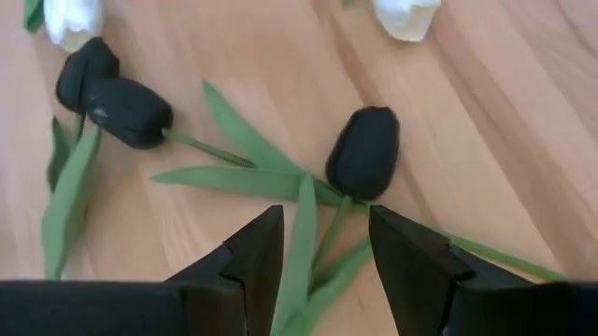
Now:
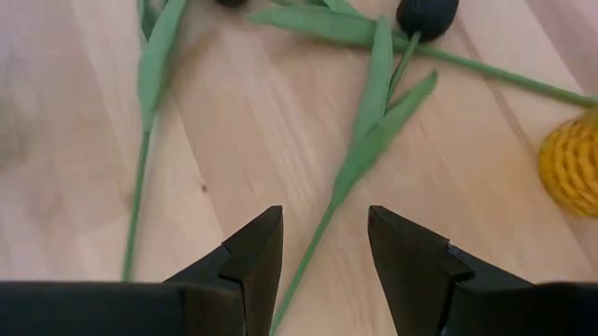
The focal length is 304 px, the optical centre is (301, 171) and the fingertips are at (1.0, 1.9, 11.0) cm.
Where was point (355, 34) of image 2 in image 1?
[278, 189]
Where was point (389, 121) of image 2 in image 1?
[312, 308]
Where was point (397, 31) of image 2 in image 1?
[329, 186]
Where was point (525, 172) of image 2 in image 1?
out of view
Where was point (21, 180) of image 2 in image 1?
out of view
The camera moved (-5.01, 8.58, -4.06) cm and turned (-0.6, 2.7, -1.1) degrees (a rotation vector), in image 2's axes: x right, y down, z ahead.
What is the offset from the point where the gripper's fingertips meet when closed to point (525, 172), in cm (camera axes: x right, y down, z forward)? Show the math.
Match in image 1: out of view, so can't triangulate
Estimated depth: about 17.9 cm
Right of the camera: about 13.4 cm
Down from the camera: about 0.1 cm
Offset = (right, down, depth) - fingertips = (13.4, 0.1, 17.9) - (1.0, 1.9, 11.0) = (12.4, -1.8, 6.9) cm
If I closed now, would that point be between the fingertips? no
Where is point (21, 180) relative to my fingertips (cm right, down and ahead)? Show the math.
Match in image 1: out of view, so can't triangulate
Estimated depth: about 21.0 cm
Right of the camera: about -19.7 cm
Down from the camera: about 0.7 cm
Offset = (right, down, depth) - fingertips = (-19.7, 0.7, 21.0) - (1.0, 1.9, 11.0) = (-20.7, -1.2, 10.0) cm
If I closed now, would that point be between the fingertips? no
